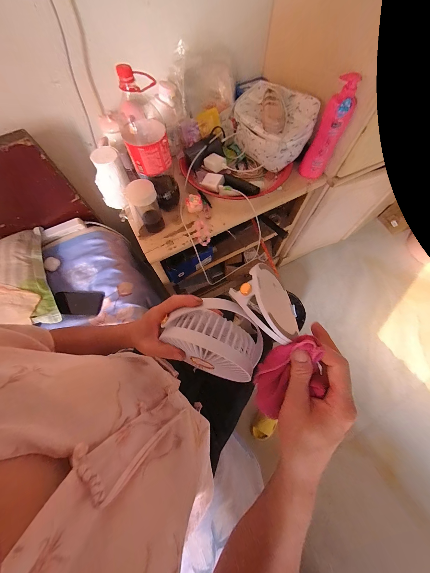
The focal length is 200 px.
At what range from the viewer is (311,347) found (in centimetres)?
21.1

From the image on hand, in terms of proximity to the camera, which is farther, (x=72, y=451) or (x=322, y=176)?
(x=322, y=176)

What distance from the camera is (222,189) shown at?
63.4 cm

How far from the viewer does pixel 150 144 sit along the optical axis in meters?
0.442

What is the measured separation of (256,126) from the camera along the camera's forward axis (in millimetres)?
571

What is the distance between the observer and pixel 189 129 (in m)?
0.638

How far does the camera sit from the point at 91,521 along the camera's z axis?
0.154 m

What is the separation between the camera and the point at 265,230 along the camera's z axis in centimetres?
87.3

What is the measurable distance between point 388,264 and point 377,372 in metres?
0.690

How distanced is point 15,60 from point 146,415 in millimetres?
837

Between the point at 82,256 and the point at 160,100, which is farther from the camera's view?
the point at 82,256

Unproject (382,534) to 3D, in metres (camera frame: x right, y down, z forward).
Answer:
(0.847, 1.259, 0.989)

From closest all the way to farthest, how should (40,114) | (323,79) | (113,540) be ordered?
(113,540) → (40,114) → (323,79)

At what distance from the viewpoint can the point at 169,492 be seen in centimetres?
21.0

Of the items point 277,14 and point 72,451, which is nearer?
point 72,451

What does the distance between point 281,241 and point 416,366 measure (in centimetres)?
101.4

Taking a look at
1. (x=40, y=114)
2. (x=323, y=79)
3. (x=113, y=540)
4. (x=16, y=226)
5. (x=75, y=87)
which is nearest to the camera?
(x=113, y=540)

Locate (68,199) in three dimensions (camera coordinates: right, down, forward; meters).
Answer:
(-0.498, -0.295, 0.663)

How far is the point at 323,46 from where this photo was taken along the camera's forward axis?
0.634 meters

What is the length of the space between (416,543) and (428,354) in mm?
899

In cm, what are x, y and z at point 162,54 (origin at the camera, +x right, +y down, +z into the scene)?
(-18.5, -81.8, 68.8)

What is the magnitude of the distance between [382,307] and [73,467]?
151.3cm

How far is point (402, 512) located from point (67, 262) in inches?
80.90
